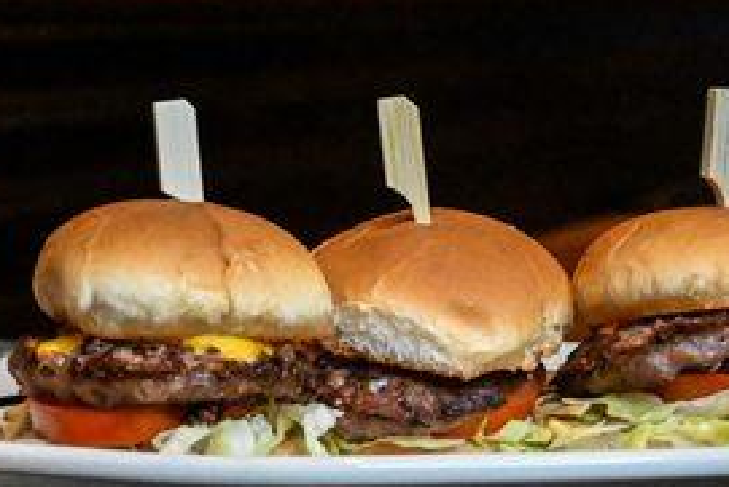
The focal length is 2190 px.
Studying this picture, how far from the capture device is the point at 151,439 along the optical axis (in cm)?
82

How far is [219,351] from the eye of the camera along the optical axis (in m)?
0.83

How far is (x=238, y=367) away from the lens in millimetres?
830

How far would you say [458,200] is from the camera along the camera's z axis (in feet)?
14.7

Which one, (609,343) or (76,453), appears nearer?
(76,453)

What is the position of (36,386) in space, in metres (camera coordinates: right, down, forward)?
(-0.13, 0.05, 0.83)

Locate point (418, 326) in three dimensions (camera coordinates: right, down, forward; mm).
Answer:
(21, 32, 850)

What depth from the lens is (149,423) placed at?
0.83m

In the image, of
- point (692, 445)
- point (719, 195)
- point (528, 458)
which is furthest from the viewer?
point (719, 195)

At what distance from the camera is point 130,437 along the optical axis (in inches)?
32.5

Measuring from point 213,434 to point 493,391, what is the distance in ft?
0.42

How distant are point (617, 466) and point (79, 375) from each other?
0.73 ft

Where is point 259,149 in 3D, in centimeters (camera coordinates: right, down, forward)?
(-17, -15, 357)

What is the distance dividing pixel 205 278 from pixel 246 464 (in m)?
0.15

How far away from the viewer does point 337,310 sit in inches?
34.3

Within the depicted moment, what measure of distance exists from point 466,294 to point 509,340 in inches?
1.0

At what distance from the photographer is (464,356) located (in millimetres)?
850

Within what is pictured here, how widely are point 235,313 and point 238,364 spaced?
21mm

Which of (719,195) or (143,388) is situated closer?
(143,388)

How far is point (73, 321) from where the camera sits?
85cm

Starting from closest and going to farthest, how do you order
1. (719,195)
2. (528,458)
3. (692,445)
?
(528,458), (692,445), (719,195)

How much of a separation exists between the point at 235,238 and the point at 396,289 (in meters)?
0.07
